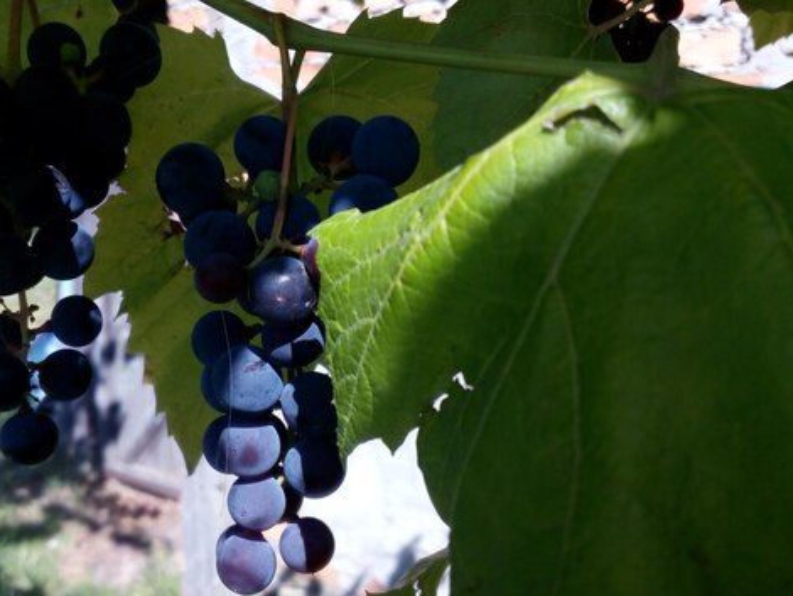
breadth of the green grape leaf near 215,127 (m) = 0.10
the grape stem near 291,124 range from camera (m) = 0.35
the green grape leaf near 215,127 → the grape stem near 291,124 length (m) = 0.06
